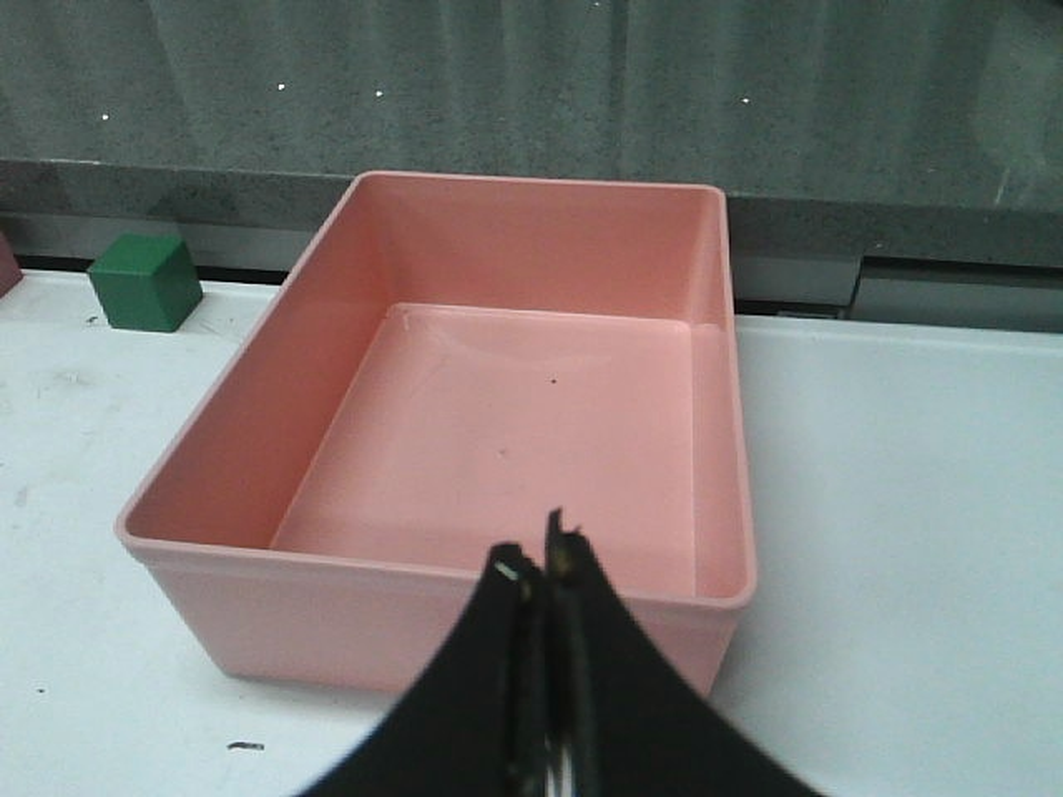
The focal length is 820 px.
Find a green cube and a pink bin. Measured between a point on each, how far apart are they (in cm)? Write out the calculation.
Green cube: at (145, 283), depth ≈ 55.9 cm
Pink bin: at (485, 352), depth ≈ 55.4 cm
Offset in the image plane ≈ 23.6 cm
Depth offset = 55.9 − 55.4 = 0.5 cm
Distance = √(offset in the image plane² + depth offset²) = √(23.6² + 0.5²) = 23.6 cm
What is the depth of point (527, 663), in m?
0.087
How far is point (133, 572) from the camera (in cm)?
42.5
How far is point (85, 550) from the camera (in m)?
0.437
